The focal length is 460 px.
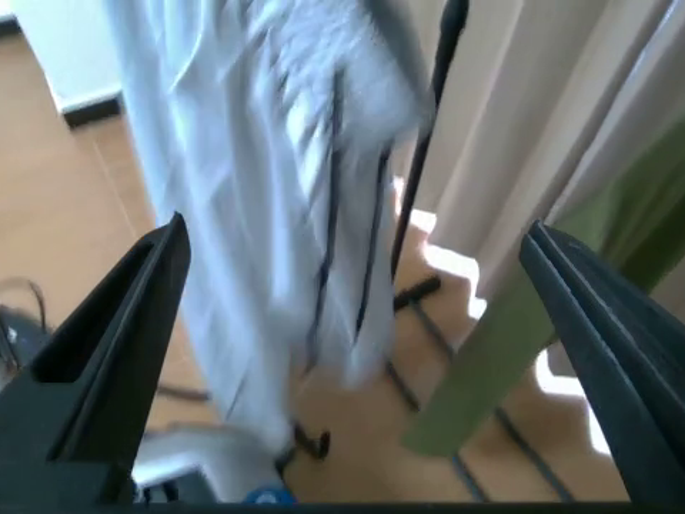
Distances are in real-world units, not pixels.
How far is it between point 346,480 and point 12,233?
123.8 centimetres

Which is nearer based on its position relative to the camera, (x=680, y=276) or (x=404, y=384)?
(x=680, y=276)

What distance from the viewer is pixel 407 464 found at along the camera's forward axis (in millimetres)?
1017

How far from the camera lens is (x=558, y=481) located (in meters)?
0.956

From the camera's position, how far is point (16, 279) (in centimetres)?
128.5

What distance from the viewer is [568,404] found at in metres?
1.042

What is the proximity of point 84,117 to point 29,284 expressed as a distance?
0.716 m

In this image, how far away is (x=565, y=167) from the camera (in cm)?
84.4

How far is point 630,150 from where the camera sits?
75.0 centimetres

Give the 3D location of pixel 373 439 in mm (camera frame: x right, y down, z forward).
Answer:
(67, 412, 1050)

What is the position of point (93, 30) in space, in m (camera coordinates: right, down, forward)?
(-0.887, -0.804, 1.597)

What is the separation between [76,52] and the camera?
1.608 m

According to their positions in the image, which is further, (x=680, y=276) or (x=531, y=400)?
(x=531, y=400)

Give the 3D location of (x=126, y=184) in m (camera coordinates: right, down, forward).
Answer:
(-0.708, -0.235, 1.479)

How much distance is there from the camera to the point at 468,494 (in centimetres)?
97.6

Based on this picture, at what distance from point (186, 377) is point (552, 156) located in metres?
0.959

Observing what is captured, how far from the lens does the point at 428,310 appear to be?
1178 millimetres

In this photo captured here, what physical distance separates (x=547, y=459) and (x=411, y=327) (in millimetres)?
399

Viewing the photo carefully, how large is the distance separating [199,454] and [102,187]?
3.247 feet

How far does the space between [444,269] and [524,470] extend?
0.492 meters
